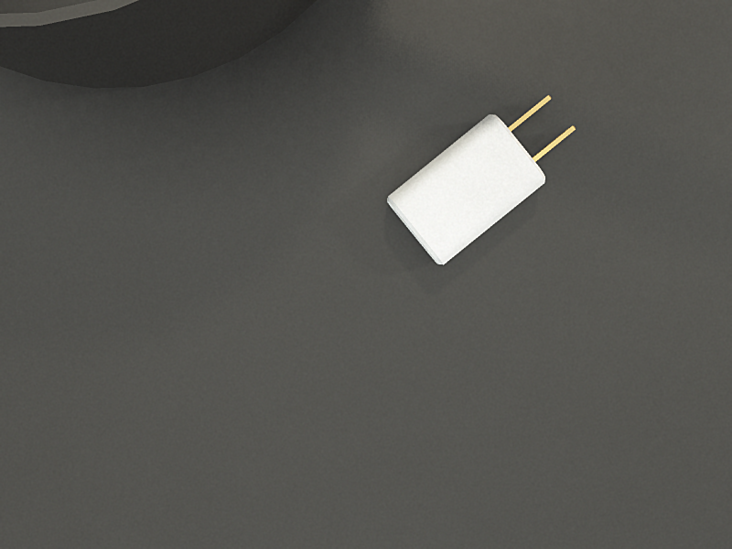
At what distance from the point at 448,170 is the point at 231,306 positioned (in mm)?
87

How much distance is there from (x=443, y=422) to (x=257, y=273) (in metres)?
0.08

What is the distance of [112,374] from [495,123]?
0.15 m

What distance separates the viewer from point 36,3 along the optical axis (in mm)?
350

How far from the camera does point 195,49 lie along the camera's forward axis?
31.5cm

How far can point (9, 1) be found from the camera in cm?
35.0

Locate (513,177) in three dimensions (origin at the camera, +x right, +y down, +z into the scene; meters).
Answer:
(0.047, -0.031, 0.338)

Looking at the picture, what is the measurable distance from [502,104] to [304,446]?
134 millimetres

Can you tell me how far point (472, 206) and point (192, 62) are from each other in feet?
0.33

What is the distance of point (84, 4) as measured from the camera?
24.0cm

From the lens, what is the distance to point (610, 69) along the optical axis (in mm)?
355

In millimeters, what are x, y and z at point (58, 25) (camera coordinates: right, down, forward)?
(-71, -58, 243)

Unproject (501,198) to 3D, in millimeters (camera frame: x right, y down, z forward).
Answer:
(44, -24, 338)

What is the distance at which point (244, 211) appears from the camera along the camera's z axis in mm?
356

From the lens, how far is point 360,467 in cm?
35.9

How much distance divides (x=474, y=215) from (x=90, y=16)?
144mm

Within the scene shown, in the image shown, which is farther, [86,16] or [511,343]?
[511,343]

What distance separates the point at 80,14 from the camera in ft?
0.79

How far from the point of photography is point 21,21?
0.24 metres

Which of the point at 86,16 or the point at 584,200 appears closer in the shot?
the point at 86,16
